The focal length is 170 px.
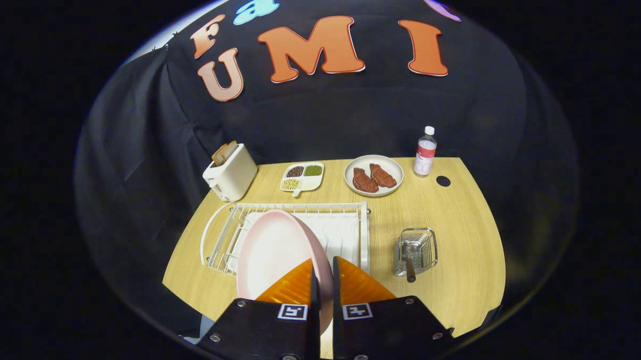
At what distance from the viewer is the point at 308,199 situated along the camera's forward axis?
0.53m

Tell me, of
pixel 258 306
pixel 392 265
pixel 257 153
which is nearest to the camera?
pixel 258 306

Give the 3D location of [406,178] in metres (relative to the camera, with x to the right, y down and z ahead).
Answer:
(0.279, -0.006, 0.522)

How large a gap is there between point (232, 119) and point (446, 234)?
0.97 meters

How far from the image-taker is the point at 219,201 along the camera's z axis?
23.50 inches

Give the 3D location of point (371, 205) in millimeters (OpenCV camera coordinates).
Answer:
(141, 82, 464)

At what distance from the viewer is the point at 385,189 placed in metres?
0.49

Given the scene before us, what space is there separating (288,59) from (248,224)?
2.103 feet

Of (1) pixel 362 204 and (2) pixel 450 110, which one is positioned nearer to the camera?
(1) pixel 362 204

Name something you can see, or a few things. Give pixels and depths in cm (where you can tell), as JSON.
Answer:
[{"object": "pink plate", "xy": [276, 255], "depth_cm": 21.4}, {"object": "wooden table", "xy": [468, 244]}, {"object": "wire basket", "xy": [419, 248]}, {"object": "white dish rack", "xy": [345, 223], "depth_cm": 42.0}, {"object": "bottle", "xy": [425, 151], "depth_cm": 45.0}, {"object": "toaster", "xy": [230, 173], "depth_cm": 52.8}]

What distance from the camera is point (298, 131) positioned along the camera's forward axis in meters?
0.70

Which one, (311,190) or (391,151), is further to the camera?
(391,151)

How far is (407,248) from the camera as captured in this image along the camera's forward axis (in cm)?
32.0

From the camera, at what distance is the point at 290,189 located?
22.15 inches

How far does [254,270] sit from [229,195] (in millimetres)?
413

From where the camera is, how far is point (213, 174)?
0.49 m

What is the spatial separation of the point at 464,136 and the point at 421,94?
0.27m

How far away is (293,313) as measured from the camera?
0.06 m
